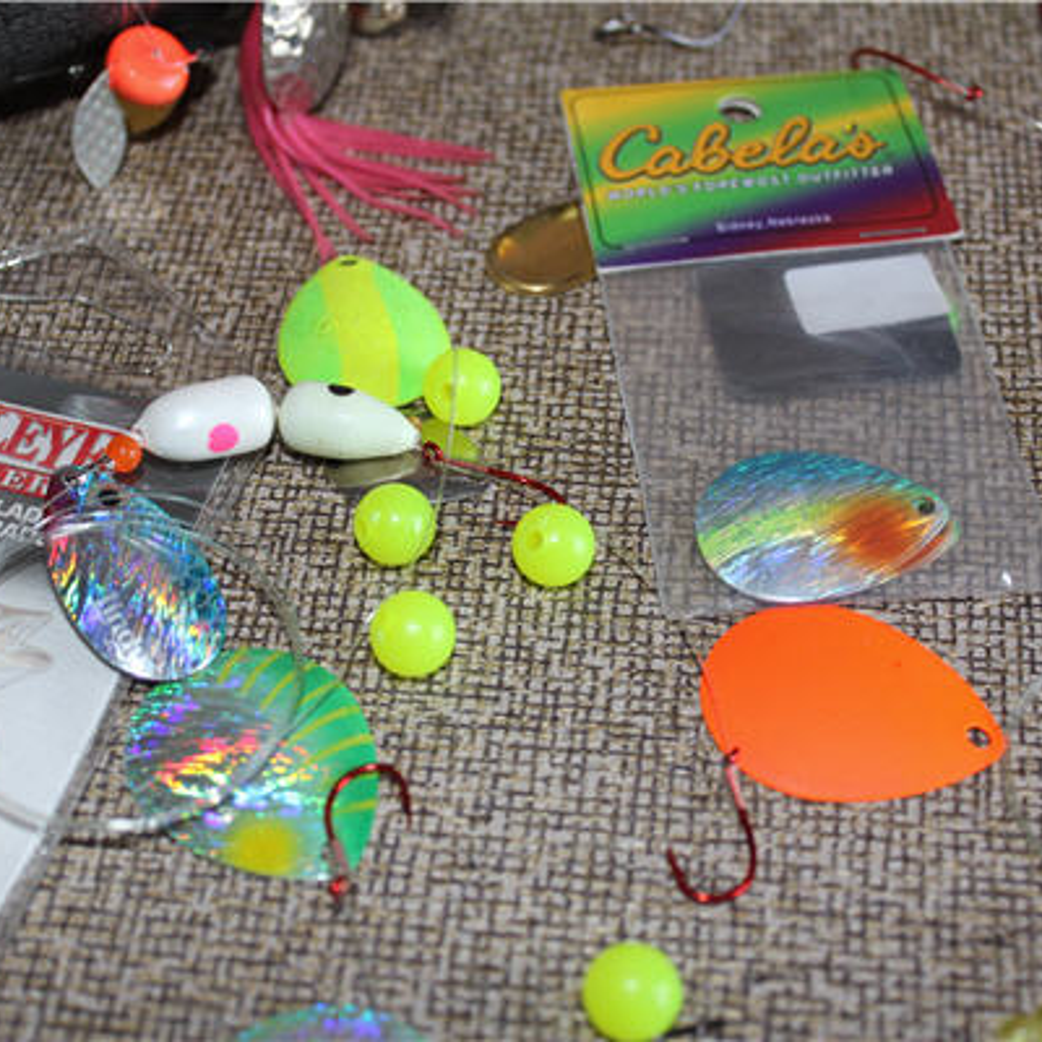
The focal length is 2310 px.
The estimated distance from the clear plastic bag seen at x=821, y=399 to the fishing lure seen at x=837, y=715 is 7 cm.
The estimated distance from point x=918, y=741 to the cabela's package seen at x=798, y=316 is 9 cm.
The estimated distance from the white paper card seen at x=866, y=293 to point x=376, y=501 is 11 cm.
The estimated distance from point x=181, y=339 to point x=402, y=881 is 12 cm.
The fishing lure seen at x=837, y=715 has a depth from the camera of 39 cm.
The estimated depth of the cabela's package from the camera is 43 cm.
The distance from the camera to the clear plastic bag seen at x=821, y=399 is 42 cm.
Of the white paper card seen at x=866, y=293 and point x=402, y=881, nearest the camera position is point x=402, y=881.
